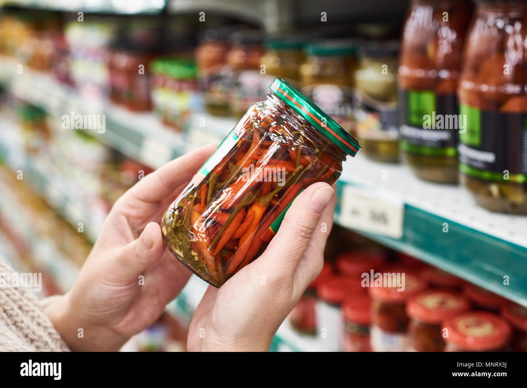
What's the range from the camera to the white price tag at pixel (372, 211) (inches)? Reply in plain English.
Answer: Seen from the camera, the white price tag at pixel (372, 211) lies at a depth of 30.3in.
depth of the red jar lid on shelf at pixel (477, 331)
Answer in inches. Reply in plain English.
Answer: From where the picture was taken, the red jar lid on shelf at pixel (477, 331) is about 29.7in away.
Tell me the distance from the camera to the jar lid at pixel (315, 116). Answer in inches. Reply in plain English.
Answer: The camera is separated from the jar lid at pixel (315, 116) by 24.3in.
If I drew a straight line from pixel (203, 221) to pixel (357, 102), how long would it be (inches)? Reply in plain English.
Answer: The distance separating pixel (203, 221) and pixel (357, 102) is roughly 12.6in.
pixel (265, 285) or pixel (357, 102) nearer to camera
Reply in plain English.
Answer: In the comparison between pixel (265, 285) and pixel (357, 102), the closer to the camera is pixel (265, 285).
